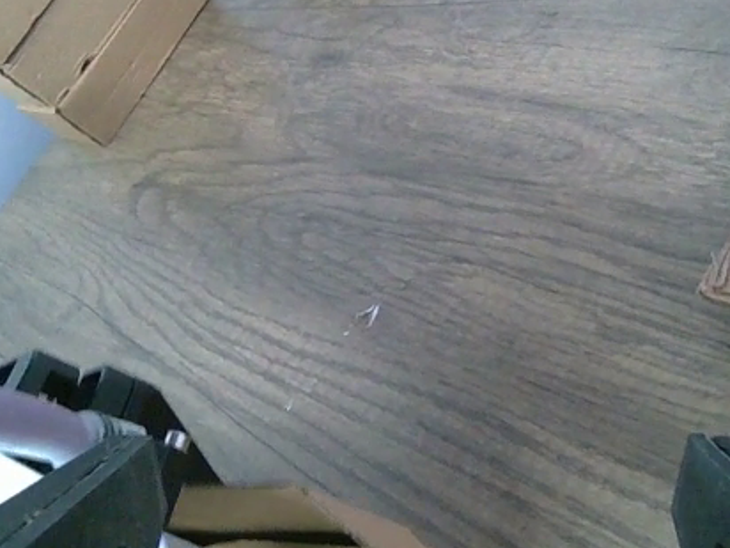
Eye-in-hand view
<question>Which is nearer in depth, point x=286, y=295 or point x=525, y=245?
(A) point x=286, y=295
(B) point x=525, y=245</question>
<answer>B</answer>
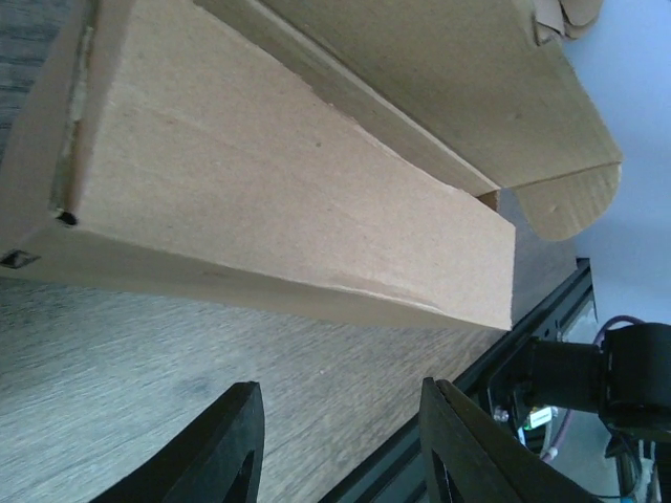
<question>Which is nearer in depth, point x=586, y=82 or point x=578, y=400?
(A) point x=586, y=82
(B) point x=578, y=400</question>
<answer>B</answer>
